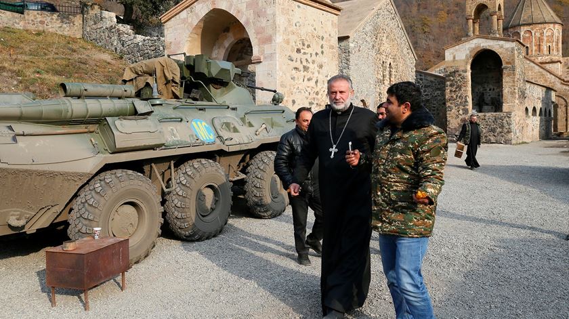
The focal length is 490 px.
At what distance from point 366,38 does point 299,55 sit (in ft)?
24.9

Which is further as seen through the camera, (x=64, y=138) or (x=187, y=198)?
(x=187, y=198)

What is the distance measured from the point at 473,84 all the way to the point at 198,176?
24.5 m

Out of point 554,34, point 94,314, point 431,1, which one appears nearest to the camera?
point 94,314

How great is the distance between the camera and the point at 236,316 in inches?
149

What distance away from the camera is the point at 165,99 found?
679 centimetres

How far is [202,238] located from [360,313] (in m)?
2.68

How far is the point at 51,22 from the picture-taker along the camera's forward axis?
977 inches

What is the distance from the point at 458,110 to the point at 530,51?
2062cm

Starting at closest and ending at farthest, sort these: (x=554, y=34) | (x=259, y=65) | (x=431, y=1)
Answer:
(x=259, y=65) < (x=554, y=34) < (x=431, y=1)

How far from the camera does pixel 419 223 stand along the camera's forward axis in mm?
2941

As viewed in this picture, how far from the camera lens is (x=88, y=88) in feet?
18.1

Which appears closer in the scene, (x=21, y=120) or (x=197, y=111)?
(x=21, y=120)

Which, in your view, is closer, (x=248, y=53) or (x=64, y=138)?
(x=64, y=138)

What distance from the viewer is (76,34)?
25141mm

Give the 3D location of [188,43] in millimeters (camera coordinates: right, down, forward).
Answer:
(-2980, -3623, 15148)

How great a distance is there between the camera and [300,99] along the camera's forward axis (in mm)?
14188

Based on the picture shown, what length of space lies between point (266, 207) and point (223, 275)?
2396 mm

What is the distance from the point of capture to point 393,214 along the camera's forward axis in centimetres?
301

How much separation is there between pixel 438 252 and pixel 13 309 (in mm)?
4145

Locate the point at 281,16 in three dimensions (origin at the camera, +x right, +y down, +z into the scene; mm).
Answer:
(-82, -3862, 13164)

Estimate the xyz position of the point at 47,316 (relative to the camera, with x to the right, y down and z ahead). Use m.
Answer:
(-1.84, 1.22, 3.79)

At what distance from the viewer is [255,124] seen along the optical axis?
287 inches
